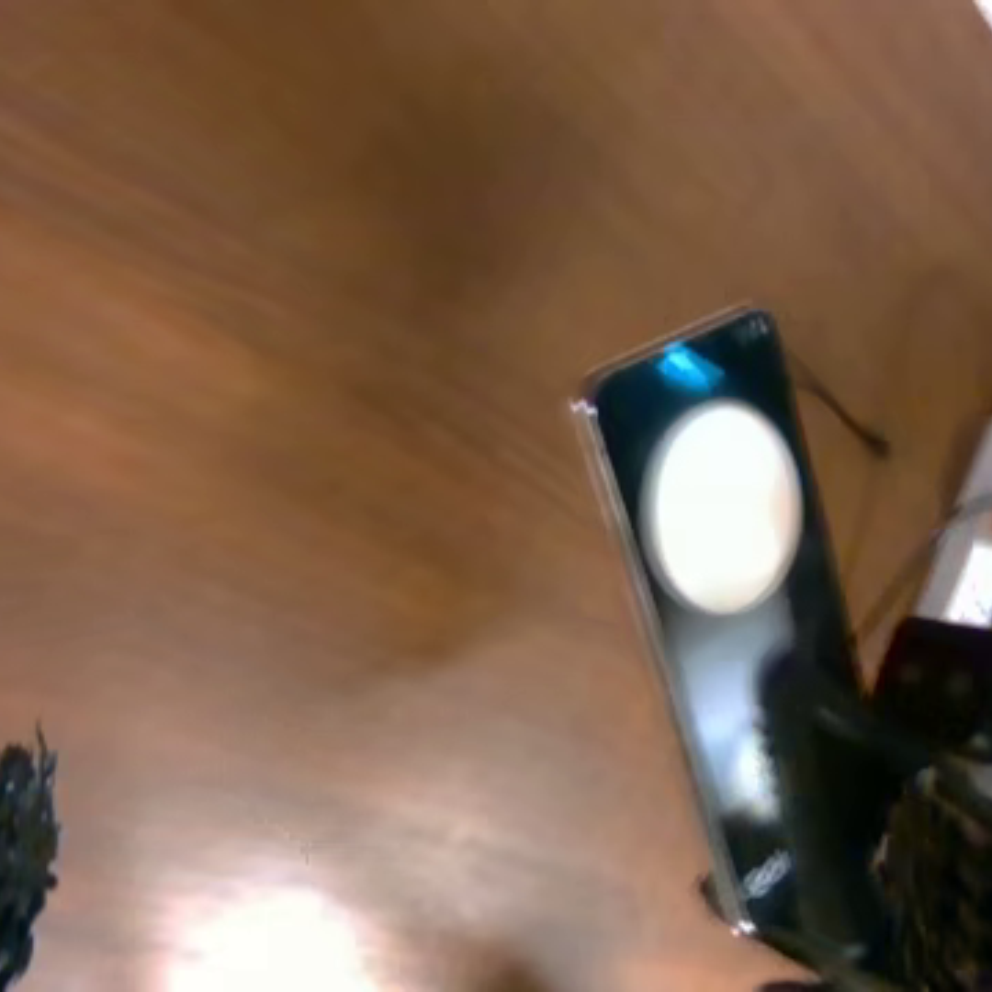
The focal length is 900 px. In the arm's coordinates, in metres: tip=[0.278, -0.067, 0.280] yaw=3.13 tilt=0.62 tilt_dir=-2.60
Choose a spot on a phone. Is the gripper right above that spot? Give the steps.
Phone: pixel (687, 417)
Spot straight below the gripper: (88, 486)
Gap right in the picture ≈ 0.115 m
Gap up in the picture ≈ 0.035 m
Picture right, in the arm's axes = (cos(yaw), sin(yaw)) = (cos(3.13), sin(3.13)) = (-1.000, 0.012)
Picture up, in the arm's axes = (-sin(yaw), cos(yaw)) = (-0.012, -1.000)
Move = gap right × picture right + gap up × picture up = 0.115 × (-1.000, 0.012) + 0.035 × (-0.012, -1.000) = (-0.115, -0.034) m
Target = tip + move = (0.278, -0.067) + (-0.115, -0.034) = (0.163, -0.101) m
Distance to move = √((-0.115)² + (-0.034)²) = 0.120 m
Lined up (within 0.02 m)? 0.120 ≥ 0.02, so no
